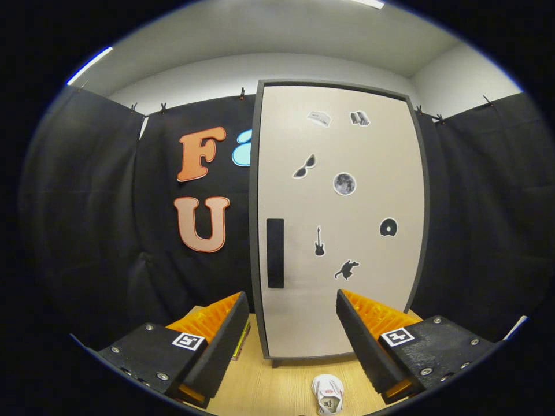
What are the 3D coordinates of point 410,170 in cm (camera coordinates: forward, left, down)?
(31.5, -27.3, -9.4)

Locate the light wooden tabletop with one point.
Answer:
(266,393)

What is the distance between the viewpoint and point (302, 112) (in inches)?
13.04

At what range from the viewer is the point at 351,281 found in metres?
0.330

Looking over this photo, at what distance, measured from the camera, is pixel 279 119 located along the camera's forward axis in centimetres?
33.5

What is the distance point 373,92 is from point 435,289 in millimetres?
1195

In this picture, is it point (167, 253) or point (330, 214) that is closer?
point (330, 214)

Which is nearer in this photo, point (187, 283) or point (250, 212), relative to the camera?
point (250, 212)

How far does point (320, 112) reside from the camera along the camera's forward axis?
1.078 feet

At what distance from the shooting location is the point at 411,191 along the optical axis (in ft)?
1.035

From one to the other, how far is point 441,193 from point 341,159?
0.931 m

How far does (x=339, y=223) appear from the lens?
32.9 cm

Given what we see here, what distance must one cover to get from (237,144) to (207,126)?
0.215 meters

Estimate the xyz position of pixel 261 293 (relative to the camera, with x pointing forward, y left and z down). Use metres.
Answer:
(0.346, 0.036, 0.198)

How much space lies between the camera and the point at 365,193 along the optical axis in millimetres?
325

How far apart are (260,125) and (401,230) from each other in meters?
0.369

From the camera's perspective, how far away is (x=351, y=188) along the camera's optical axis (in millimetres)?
326
